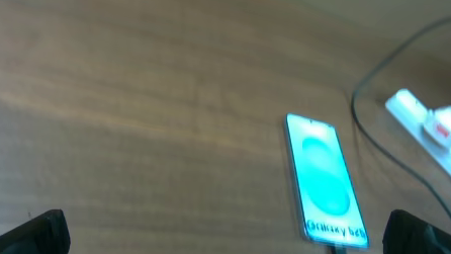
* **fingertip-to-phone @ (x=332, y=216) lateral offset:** Right: 96 mm.
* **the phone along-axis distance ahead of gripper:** 163 mm.
